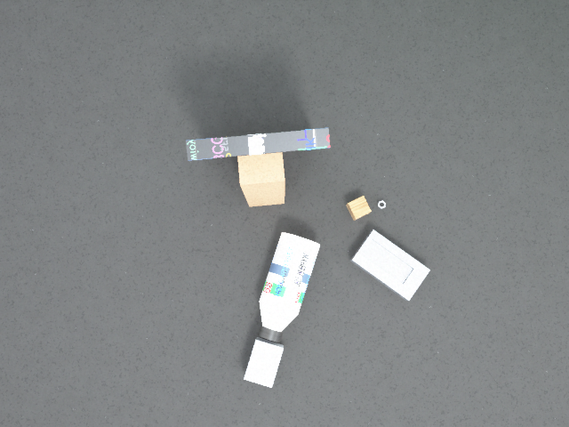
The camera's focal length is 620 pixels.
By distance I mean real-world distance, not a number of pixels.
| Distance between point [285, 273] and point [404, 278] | 0.158 meters |
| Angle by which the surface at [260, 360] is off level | 0° |
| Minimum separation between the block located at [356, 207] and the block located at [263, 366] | 0.187 meters |
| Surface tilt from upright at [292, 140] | 77° |
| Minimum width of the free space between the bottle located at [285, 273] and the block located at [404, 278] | 0.045 meters |
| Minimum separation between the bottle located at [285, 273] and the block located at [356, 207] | 0.058 meters |
